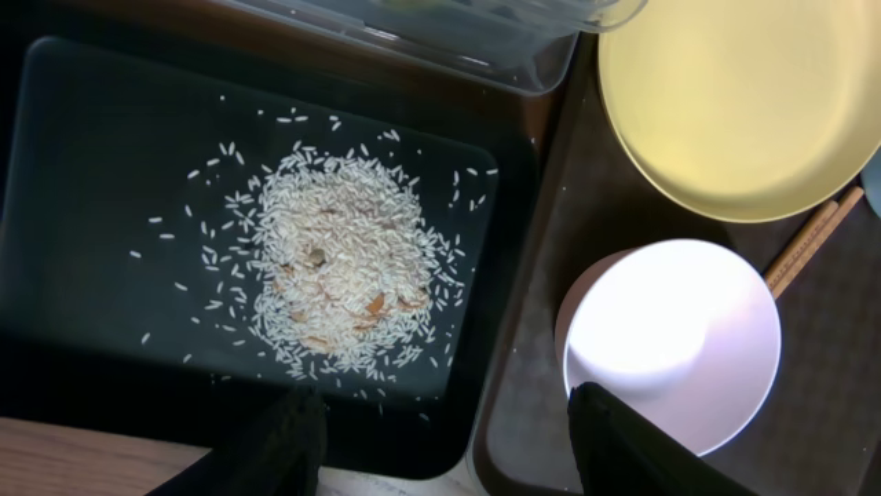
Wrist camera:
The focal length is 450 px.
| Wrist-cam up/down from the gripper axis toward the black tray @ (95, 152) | Up. |
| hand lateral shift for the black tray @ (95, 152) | Left 18.0 cm. |
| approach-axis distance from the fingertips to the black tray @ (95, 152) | 15.6 cm. |
